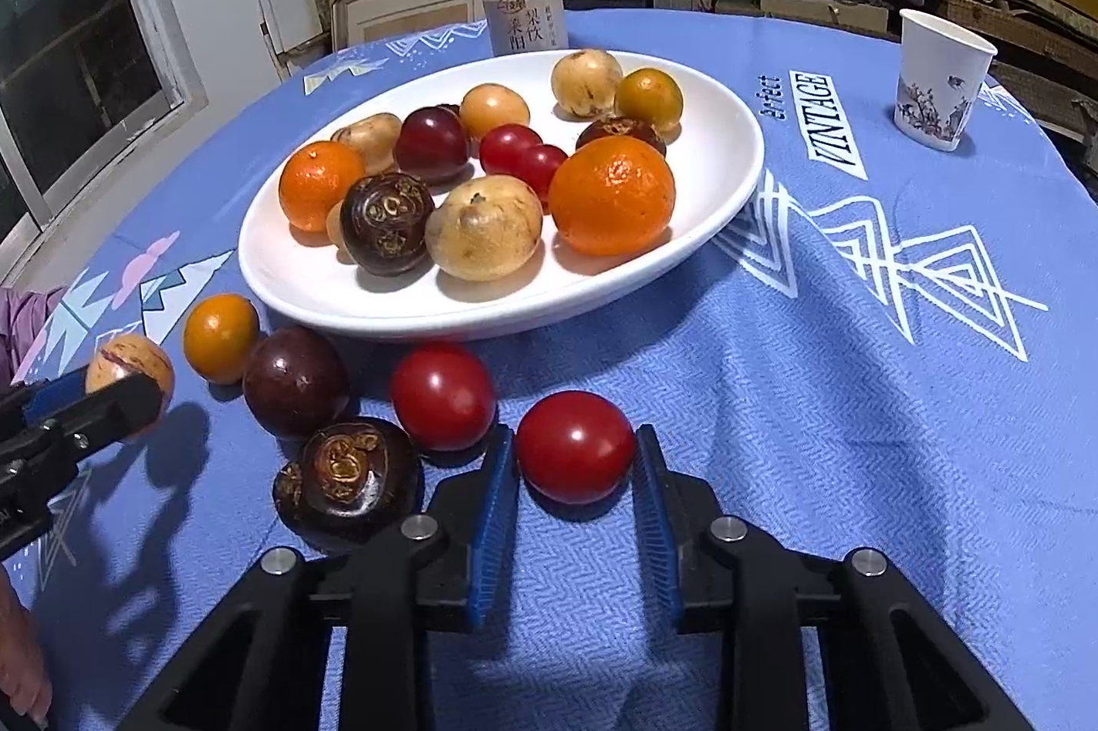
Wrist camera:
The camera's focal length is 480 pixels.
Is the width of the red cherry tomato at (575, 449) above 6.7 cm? nope
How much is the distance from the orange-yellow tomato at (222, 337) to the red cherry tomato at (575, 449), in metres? 0.150 m
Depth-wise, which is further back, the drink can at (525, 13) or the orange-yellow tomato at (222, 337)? Looks like the drink can.
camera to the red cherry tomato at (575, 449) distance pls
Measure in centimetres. Around 11.3 cm.
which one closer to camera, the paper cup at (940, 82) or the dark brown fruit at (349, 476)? That's the dark brown fruit.
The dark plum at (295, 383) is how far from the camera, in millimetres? It's roughly 127 mm from the lens.
